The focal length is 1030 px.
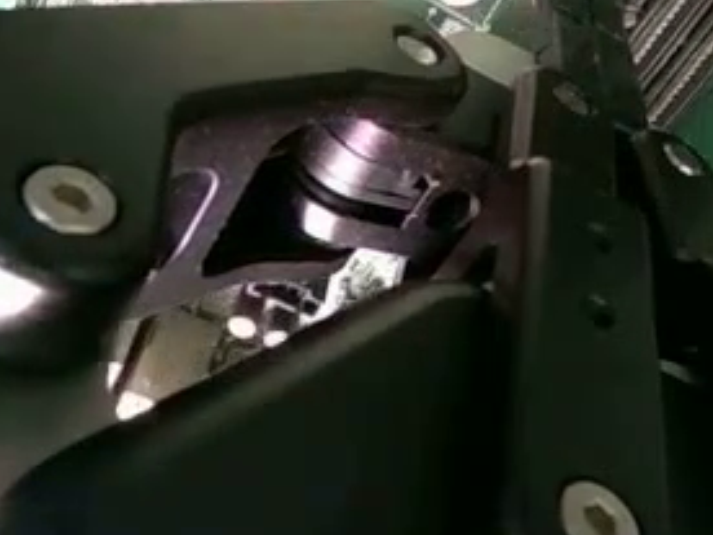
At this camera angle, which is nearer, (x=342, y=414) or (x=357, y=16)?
(x=342, y=414)

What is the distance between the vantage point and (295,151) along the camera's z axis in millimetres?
117

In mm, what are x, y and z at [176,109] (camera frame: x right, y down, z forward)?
(-15, -14, 89)

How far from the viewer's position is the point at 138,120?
0.280ft

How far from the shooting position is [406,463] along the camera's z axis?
0.245 ft

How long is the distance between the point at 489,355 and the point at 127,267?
3.0 cm

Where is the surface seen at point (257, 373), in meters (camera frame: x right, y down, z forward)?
(-0.007, 0.008, 0.077)

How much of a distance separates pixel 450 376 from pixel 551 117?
0.153 feet

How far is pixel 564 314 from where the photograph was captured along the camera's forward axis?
0.282ft

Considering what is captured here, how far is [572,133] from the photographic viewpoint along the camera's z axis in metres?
0.119

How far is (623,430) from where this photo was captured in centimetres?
7.8

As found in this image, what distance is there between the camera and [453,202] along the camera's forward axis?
12.5 cm

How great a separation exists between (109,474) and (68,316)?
0.014m

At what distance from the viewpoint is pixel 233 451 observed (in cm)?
7.0

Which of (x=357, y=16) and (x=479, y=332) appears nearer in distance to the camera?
(x=479, y=332)

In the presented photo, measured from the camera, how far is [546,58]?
137 mm

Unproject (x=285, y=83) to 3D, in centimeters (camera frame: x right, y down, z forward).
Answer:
(-0.7, -1.8, 10.0)

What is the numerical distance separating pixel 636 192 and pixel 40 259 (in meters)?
0.075

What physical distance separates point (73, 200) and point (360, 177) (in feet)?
0.154
